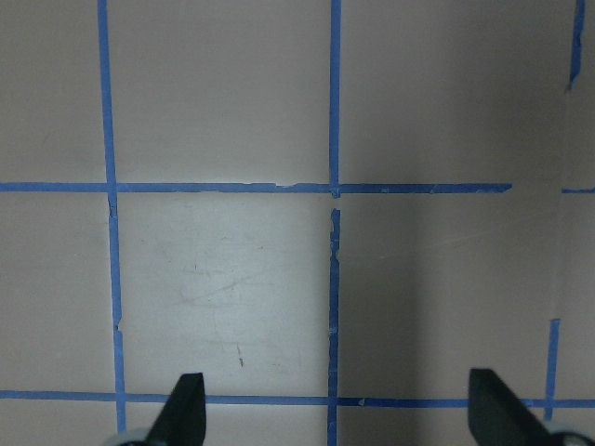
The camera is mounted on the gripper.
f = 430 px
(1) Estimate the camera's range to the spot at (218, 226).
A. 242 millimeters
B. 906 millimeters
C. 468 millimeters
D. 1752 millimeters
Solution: C
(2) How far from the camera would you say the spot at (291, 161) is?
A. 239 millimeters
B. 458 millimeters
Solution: B
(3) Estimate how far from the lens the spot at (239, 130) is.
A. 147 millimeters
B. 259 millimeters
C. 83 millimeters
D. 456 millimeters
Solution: D
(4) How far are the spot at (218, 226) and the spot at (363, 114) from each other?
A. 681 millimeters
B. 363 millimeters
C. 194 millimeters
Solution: C
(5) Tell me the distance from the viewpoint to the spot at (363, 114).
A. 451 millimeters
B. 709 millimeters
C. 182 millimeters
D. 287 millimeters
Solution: A
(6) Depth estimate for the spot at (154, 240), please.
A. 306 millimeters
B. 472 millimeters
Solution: B
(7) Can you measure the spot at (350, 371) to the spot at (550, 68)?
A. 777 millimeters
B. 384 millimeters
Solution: B
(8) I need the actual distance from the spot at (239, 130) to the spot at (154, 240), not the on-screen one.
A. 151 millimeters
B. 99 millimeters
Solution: A
